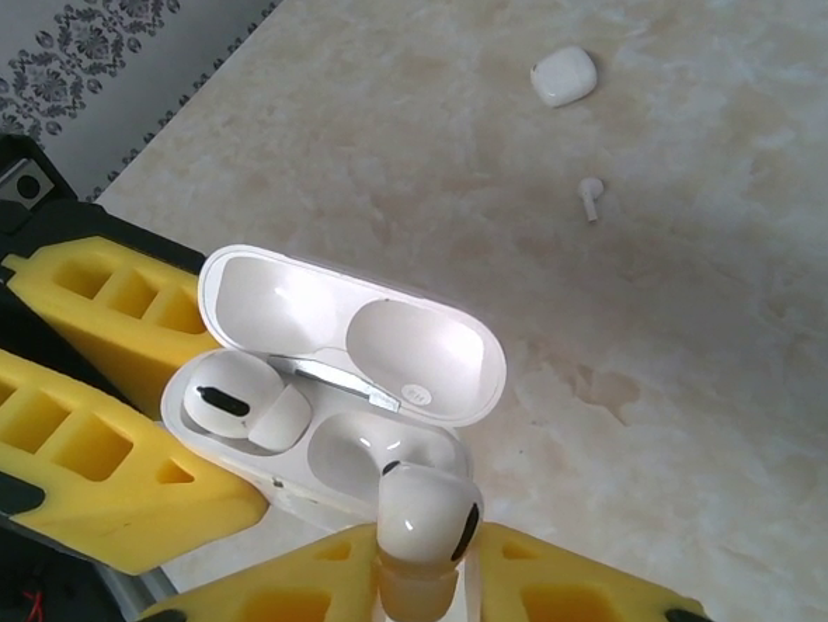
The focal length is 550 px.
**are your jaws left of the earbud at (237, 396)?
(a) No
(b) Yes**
a

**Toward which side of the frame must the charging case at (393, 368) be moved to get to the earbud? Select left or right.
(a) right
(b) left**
b

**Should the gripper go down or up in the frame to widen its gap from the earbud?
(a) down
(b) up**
a

